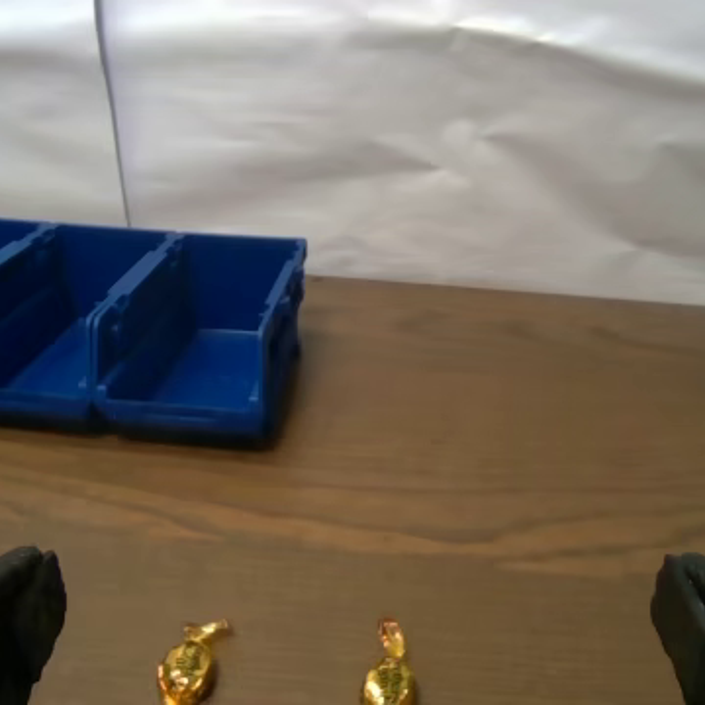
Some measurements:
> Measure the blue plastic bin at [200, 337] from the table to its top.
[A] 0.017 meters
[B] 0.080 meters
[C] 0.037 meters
B
